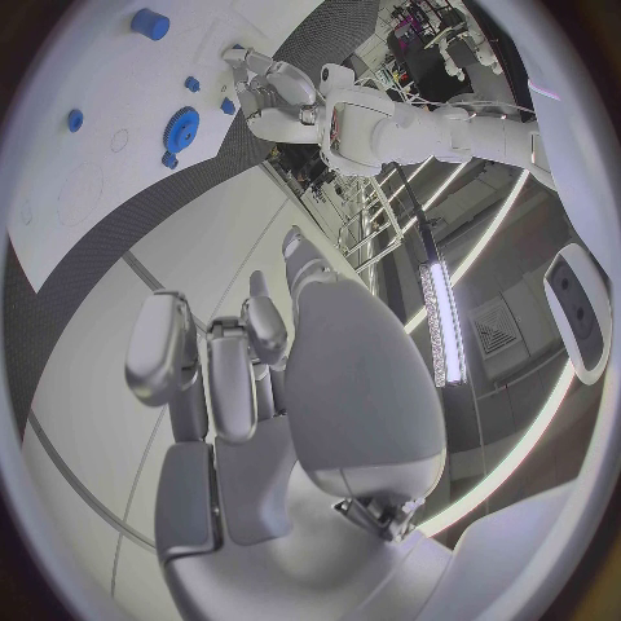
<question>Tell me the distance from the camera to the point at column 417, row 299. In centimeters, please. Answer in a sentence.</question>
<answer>Measured from the camera, the point at column 417, row 299 is 245.3 centimeters away.</answer>
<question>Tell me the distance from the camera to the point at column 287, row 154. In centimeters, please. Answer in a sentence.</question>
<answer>Measured from the camera, the point at column 287, row 154 is 168.4 centimeters away.</answer>
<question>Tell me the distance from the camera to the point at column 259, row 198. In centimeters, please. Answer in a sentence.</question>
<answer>Measured from the camera, the point at column 259, row 198 is 118.1 centimeters away.</answer>
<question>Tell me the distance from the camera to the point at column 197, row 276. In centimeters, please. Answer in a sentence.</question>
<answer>Measured from the camera, the point at column 197, row 276 is 100.0 centimeters away.</answer>
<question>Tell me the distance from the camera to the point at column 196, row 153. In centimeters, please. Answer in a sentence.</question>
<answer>Measured from the camera, the point at column 196, row 153 is 25.3 centimeters away.</answer>
